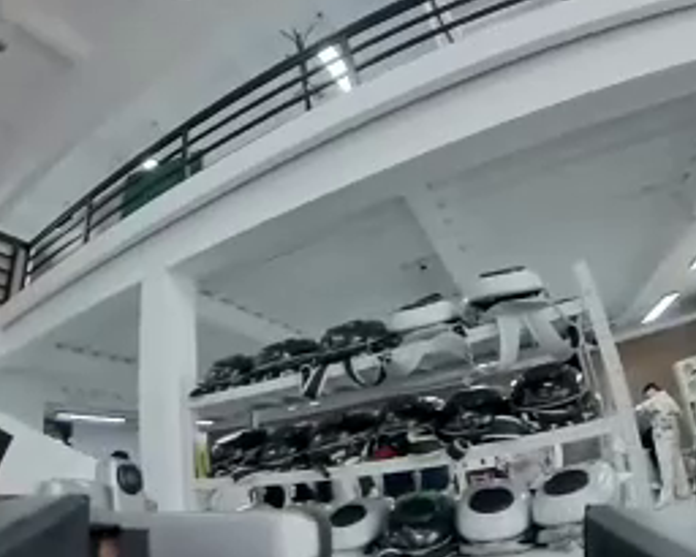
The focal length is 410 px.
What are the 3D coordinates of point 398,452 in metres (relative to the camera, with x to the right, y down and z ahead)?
(0.202, 0.680, 1.520)

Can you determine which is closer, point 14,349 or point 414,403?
point 414,403

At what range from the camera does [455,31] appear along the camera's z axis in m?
2.29

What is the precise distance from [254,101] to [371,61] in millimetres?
882

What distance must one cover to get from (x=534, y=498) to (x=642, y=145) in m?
2.25

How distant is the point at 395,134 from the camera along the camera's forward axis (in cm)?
187.5

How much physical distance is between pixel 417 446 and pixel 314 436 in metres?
0.53

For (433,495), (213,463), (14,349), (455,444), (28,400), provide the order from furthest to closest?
(28,400) → (14,349) → (213,463) → (433,495) → (455,444)

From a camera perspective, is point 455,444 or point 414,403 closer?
point 455,444

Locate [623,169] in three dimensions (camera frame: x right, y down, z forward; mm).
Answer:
(1870, -763, 2503)

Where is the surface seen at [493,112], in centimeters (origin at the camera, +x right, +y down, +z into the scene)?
(62.8, -72.1, 169.1)

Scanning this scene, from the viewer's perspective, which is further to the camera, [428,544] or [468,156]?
[468,156]

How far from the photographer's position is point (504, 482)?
1.52 metres

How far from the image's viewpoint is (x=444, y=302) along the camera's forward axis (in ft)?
5.73

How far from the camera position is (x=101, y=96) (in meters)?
4.44

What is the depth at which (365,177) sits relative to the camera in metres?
1.89

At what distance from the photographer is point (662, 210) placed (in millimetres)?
3009

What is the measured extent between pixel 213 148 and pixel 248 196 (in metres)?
0.91

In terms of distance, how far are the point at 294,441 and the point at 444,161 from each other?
60.24 inches

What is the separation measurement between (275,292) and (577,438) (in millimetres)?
2823

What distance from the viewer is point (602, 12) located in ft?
4.91

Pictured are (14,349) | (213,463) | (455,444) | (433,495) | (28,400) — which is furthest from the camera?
(28,400)

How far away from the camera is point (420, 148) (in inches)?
70.75
